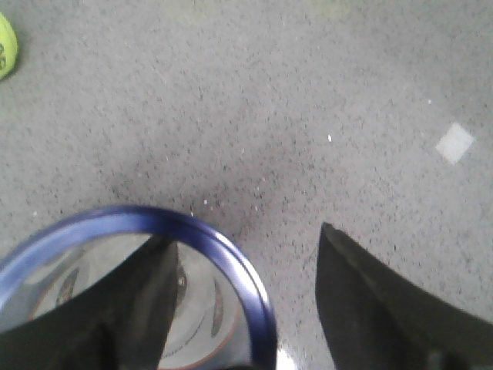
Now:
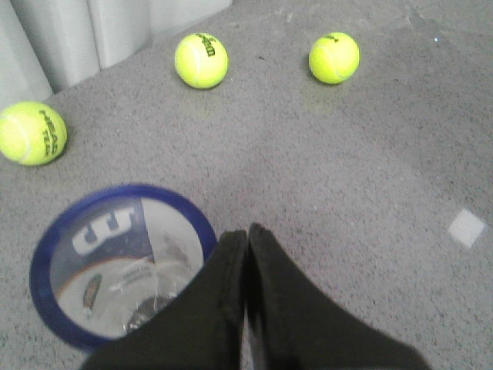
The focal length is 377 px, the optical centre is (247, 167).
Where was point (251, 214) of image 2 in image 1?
[255, 147]
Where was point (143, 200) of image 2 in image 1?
moved
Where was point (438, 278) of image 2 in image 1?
[464, 217]
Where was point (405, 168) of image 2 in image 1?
[435, 88]
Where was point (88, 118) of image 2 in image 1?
[44, 21]
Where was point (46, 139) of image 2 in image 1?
out of view
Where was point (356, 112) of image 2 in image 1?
[380, 17]
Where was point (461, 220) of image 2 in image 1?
out of view
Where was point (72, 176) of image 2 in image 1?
[31, 98]
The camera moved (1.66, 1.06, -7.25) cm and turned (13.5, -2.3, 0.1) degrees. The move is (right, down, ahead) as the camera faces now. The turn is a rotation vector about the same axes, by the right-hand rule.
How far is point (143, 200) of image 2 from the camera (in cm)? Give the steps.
Match in image 1: it moved, so can't triangulate
Depth ≈ 20.7 cm
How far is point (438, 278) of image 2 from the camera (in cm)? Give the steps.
Match in image 1: (464, 217)
Lens distortion: small
Without the rotation = (464, 217) rotated by (-13.5, 2.3, -0.1) degrees = (499, 314)
Shift in x = 499 − 438 = 61 px
Pixels from centre = 499 − 247 = 252 px
Depth = (focal length × move right − pixels from centre × move ahead) / shift = (377 × 1.66 − 252 × (-7.25)) / 61 = (625.82 − (-1827)) / 61 = 2452.82 / 61 = 40.2 cm
